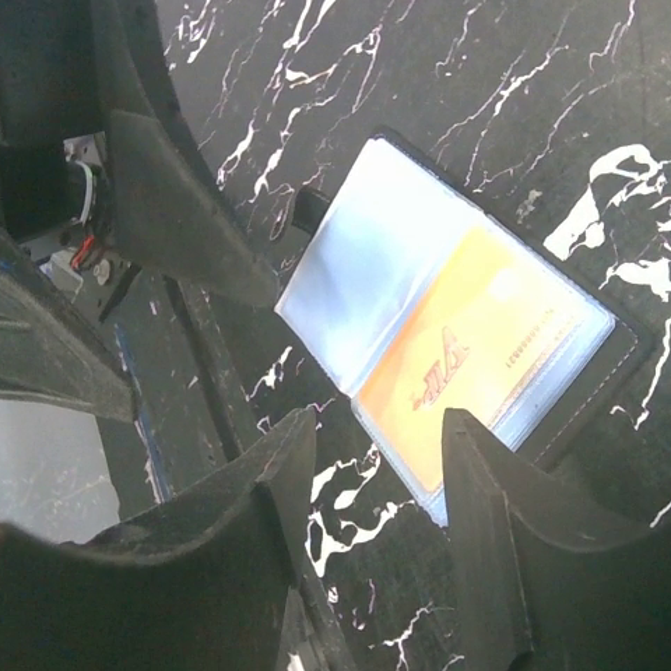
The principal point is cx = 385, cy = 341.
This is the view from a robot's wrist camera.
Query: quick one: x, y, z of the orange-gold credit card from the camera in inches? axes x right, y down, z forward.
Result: (1.4, -0.2, 8.4)
